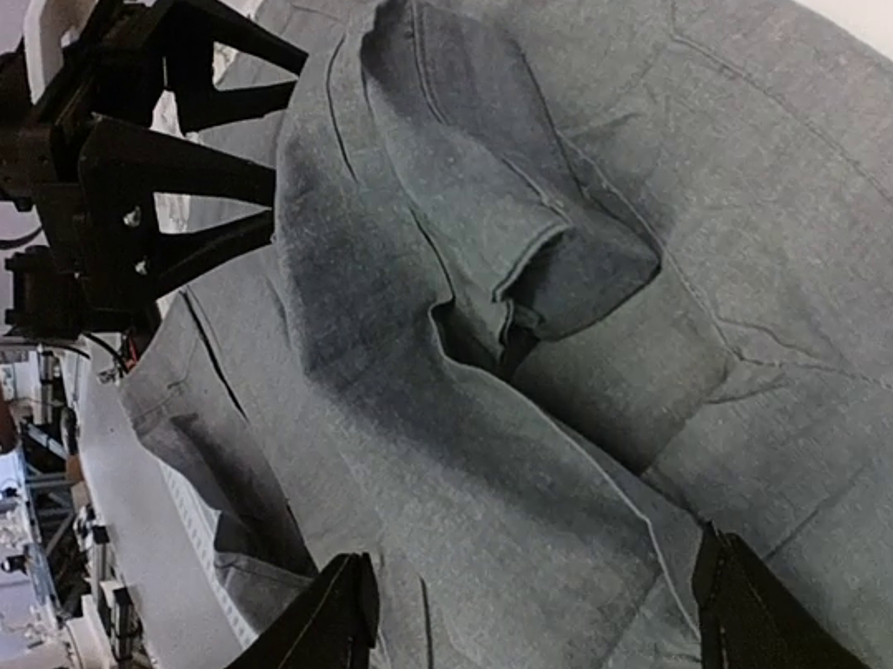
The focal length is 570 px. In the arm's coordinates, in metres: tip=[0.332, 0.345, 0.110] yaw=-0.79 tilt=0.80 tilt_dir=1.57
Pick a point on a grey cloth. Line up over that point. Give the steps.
Grey cloth: pixel (825, 381)
Spot straight below the gripper: (666, 493)
Error right in the picture ≈ 0.043 m
Error up in the picture ≈ 0.031 m
Picture right, in the arm's axes = (cos(yaw), sin(yaw)) = (cos(-0.79), sin(-0.79)) = (0.704, -0.710)
Picture up, in the arm's axes = (-sin(yaw), cos(yaw)) = (0.710, 0.704)
Move = error right × picture right + error up × picture up = 0.043 × (0.704, -0.710) + 0.031 × (0.710, 0.704) = (0.052, -0.009) m
Target = tip + move = (0.332, 0.345) + (0.052, -0.009) = (0.384, 0.336) m
Distance to move = √(0.052² + (-0.009)²) = 0.053 m
Lined up before the move (within 0.02 m)? 0.053 ≥ 0.02, so no
